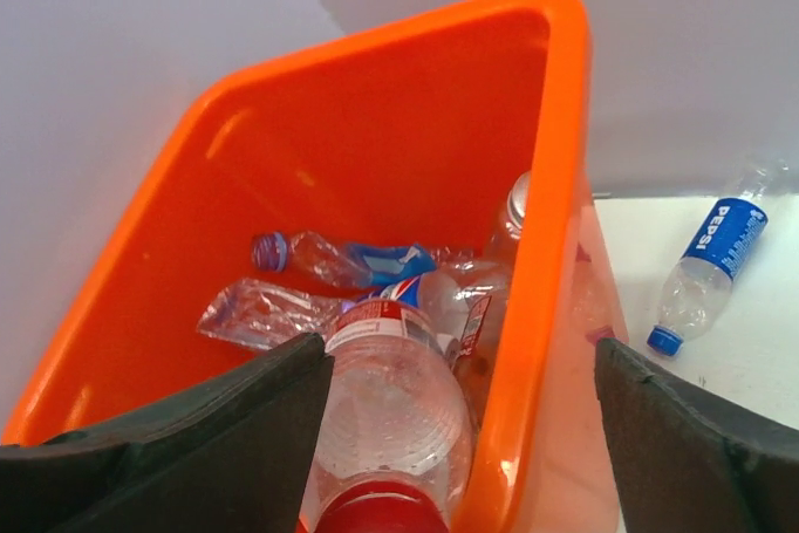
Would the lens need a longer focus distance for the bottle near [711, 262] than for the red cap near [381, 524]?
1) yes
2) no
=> 1
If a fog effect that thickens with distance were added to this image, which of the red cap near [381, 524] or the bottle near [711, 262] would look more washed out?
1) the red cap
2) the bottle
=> 2
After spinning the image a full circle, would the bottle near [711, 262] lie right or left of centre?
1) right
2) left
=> 1
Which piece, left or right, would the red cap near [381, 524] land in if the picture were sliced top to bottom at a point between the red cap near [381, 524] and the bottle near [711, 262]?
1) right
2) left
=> 2
